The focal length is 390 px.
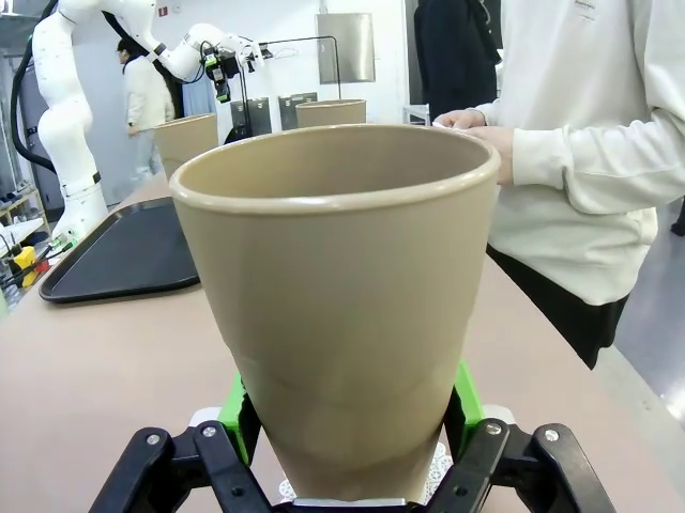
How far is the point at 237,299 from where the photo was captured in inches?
2.94

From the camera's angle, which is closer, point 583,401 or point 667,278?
point 583,401

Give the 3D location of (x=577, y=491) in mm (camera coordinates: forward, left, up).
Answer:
(67, -54, -52)

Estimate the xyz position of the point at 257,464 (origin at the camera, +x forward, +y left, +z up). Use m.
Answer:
(0.203, 0.050, -0.116)

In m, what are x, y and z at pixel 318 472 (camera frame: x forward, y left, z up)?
(0.110, 0.008, -0.065)

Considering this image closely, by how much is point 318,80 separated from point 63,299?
4042mm

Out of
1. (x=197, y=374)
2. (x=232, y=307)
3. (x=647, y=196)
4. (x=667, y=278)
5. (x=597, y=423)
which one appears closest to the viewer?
(x=232, y=307)

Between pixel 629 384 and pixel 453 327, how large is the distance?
5.602ft

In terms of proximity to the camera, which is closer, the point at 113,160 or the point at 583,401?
the point at 583,401

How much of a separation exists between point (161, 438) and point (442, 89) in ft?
7.703

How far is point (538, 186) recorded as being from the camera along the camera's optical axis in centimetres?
46.1

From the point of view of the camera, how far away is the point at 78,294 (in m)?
0.369

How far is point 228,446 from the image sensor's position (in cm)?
9.2

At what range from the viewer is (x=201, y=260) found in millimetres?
76

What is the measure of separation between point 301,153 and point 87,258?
50.8cm

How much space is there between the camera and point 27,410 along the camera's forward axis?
0.228m

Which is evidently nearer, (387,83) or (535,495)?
(535,495)

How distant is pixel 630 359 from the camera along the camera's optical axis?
1.386m

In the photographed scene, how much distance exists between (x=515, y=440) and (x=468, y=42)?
2.324 metres

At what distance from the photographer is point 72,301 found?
37.1 cm

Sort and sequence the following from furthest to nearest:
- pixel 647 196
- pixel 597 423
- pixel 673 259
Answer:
1. pixel 673 259
2. pixel 647 196
3. pixel 597 423

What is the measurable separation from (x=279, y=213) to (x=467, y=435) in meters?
0.086

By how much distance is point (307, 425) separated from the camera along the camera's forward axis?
0.311 feet
